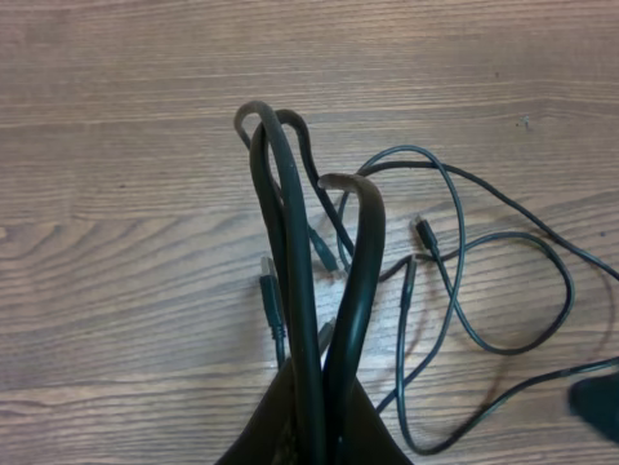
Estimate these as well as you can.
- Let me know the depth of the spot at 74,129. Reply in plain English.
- The depth is 14.2 in.
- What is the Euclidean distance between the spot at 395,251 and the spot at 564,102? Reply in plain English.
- Estimated: 9.5 in.
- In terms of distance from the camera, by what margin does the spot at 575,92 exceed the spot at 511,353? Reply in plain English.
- That's about 3.2 in.
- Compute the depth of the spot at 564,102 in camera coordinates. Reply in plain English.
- Looks like 16.2 in.
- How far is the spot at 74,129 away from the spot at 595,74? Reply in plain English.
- I'd say 20.0 in.
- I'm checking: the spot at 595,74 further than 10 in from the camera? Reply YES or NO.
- YES
